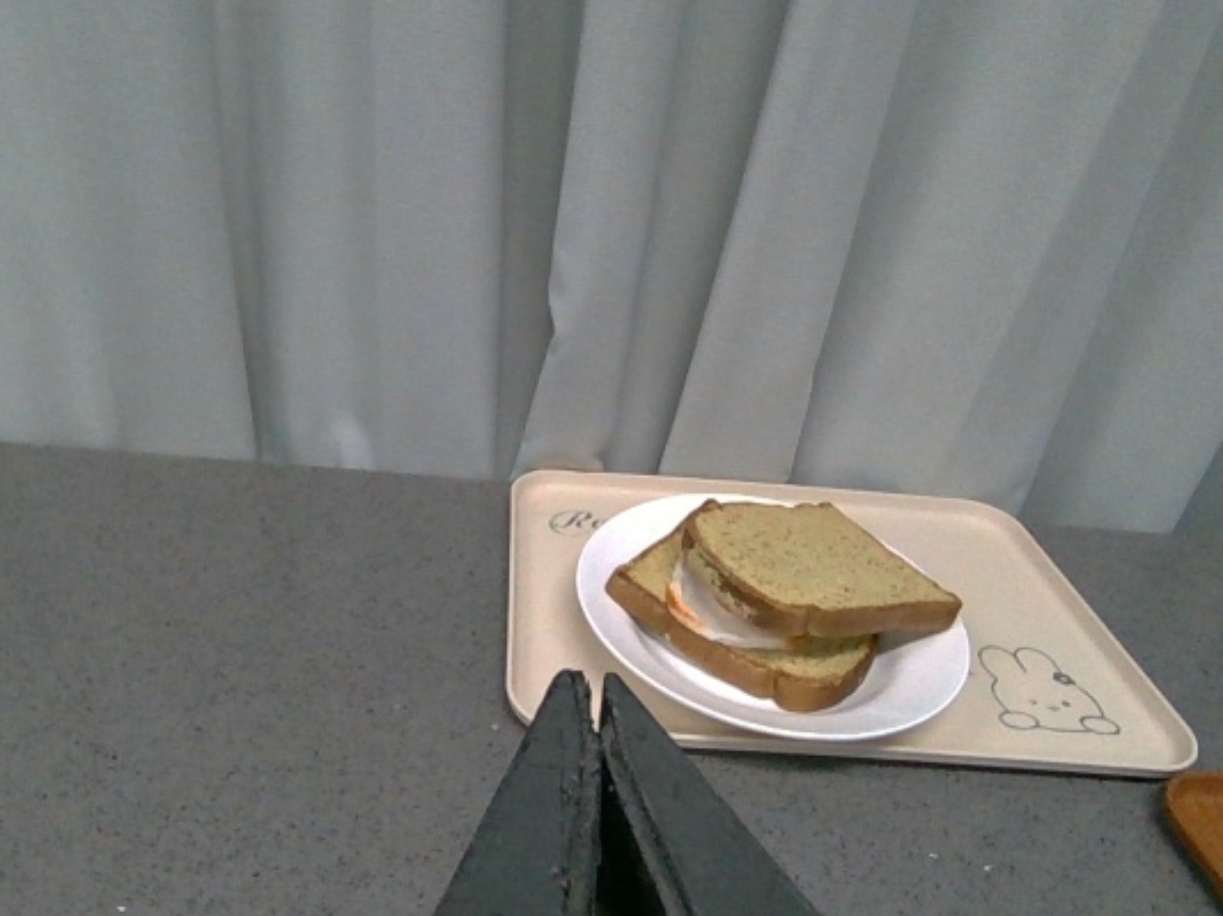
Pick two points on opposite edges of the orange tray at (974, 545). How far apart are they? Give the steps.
Real size ≈ 38.1 cm
Opposite edges: (509, 601), (1116, 640)
Size in the image = sqrt((1116 - 509)^2 + (640 - 601)^2) = 608 px
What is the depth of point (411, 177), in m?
0.57
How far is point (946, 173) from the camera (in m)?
0.56
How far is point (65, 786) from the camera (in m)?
0.43
